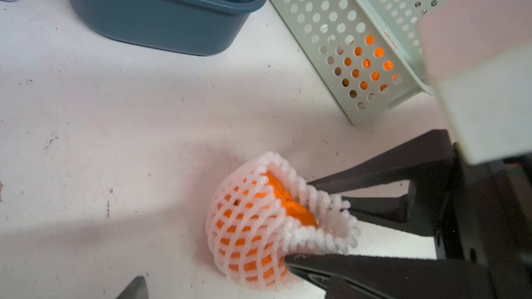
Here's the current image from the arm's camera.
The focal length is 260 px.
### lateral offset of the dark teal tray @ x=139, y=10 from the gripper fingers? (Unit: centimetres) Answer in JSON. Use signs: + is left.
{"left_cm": 7}

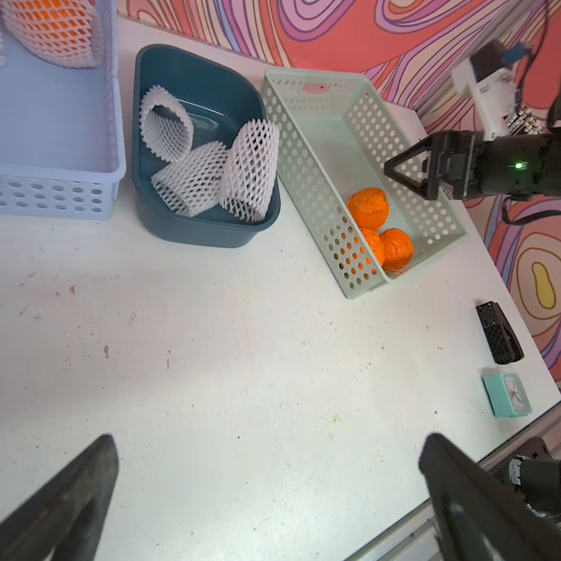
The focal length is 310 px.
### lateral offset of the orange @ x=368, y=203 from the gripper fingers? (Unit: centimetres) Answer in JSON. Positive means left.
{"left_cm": -15}

